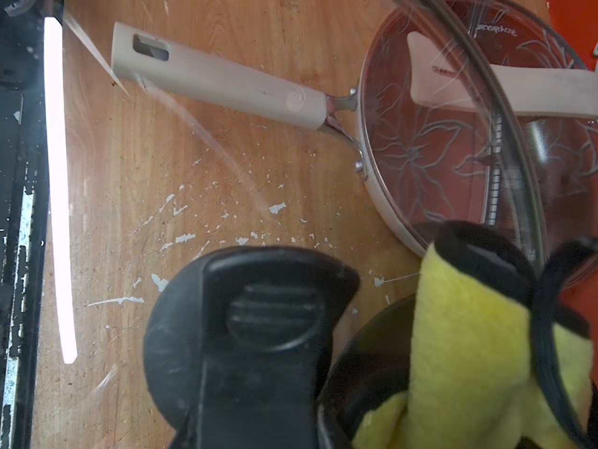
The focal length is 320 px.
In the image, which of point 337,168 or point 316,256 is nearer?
point 316,256

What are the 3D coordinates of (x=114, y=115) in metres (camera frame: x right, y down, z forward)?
(-0.198, -0.108, 0.320)

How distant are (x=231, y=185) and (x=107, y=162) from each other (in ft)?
0.420

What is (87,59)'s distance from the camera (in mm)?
324

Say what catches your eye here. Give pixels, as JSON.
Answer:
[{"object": "bunched yellow cloth", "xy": [469, 355]}]

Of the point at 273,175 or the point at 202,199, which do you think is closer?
the point at 202,199

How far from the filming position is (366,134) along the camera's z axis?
299mm

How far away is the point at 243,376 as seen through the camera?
0.073 metres

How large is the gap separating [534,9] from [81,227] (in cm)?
73.1

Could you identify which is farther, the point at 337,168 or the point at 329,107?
the point at 337,168

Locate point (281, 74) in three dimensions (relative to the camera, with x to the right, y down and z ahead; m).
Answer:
(-0.024, -0.171, 0.398)

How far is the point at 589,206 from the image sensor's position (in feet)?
1.278

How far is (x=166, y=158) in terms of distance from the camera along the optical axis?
0.327 meters

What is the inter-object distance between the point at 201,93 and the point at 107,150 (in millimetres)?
148

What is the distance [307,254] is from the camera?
75mm

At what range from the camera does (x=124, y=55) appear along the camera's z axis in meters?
0.201

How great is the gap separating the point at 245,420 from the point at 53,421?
0.949 ft

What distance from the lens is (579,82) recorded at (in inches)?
12.02
